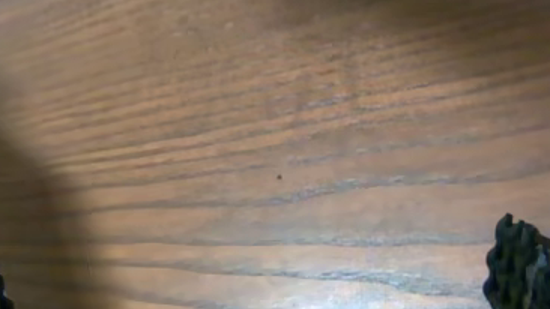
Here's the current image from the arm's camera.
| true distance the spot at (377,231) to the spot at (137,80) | 13.8 centimetres. |
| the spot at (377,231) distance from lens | 21.8 centimetres. |
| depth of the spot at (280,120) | 22.7 centimetres. |
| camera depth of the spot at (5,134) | 27.0 centimetres. |
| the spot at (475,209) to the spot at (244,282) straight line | 10.6 centimetres. |
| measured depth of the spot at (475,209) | 20.7 centimetres. |
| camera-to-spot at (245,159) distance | 23.2 centimetres. |
